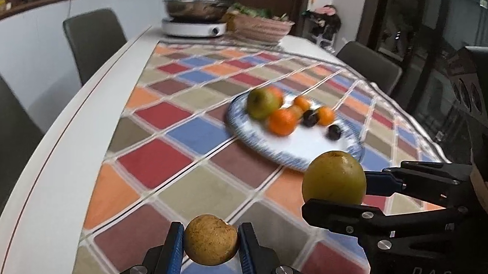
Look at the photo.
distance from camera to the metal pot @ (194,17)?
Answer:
Roughly 67.3 centimeters.
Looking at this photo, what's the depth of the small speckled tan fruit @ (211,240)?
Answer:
Somewhere near 10.2 centimeters.
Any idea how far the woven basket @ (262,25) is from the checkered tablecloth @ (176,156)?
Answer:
Around 66.5 centimeters, point to point.
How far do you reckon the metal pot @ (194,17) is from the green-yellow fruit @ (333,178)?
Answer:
About 78.3 centimeters, straight-line.
